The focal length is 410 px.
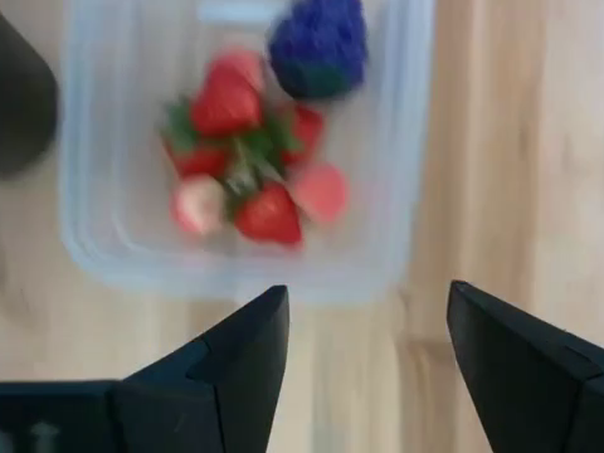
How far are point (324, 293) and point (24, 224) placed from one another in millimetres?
166

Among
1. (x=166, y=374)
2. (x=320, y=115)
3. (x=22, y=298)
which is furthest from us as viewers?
(x=22, y=298)

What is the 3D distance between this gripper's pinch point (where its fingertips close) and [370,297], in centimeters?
13.0

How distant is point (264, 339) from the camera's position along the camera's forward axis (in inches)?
3.19

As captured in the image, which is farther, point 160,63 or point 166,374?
point 160,63

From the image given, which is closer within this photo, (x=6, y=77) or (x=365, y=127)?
(x=6, y=77)

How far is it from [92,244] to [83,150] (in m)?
0.051

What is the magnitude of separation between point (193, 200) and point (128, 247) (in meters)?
0.056

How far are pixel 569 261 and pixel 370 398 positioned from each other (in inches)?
5.78

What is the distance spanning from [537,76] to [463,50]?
0.158ft

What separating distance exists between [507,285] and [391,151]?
10.6 cm

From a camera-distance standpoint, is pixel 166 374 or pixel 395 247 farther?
pixel 395 247

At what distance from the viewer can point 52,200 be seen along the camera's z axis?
0.228 m

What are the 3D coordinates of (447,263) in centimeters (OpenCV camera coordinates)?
(8.6, 2.2, 23.5)

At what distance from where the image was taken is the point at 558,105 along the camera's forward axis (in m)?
0.234

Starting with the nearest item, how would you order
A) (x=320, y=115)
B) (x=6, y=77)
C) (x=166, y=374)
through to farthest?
(x=166, y=374)
(x=6, y=77)
(x=320, y=115)

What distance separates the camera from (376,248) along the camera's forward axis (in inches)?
9.19

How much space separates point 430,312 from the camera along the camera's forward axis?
0.773ft

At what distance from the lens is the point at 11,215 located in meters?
0.227

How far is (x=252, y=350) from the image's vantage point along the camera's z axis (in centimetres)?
7.4

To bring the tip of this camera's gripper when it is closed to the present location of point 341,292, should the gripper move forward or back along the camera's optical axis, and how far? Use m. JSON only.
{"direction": "forward", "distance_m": 0.125}

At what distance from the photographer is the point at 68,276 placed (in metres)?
0.229

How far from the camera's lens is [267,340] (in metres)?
0.083

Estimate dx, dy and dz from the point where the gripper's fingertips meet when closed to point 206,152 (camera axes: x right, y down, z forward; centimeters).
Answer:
(-6.2, -5.5, 8.9)

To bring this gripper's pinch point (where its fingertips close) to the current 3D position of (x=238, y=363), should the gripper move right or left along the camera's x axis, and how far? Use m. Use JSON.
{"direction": "left", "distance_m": 0.028}

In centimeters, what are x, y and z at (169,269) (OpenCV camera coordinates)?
(-7.3, 2.4, 23.0)

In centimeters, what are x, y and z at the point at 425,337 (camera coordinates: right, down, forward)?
(7.4, 6.6, 23.6)
